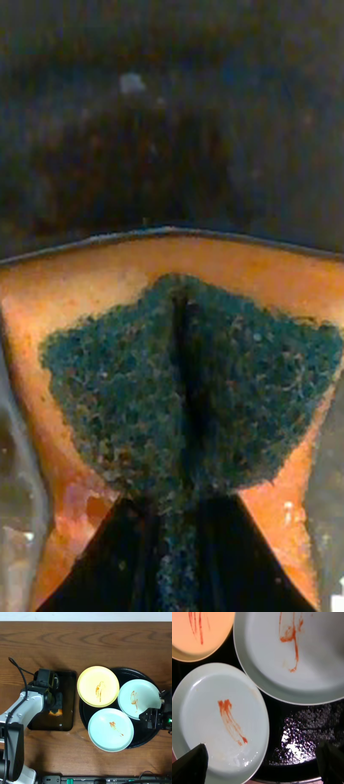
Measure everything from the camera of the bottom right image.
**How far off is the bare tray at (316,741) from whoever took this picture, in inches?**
7.4

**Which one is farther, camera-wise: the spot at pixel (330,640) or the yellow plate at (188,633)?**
yellow plate at (188,633)

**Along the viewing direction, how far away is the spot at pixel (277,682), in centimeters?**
20.4

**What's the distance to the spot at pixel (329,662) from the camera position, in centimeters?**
17.2

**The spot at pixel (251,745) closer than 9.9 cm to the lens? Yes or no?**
No.

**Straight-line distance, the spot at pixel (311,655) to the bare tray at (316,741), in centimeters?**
10.4

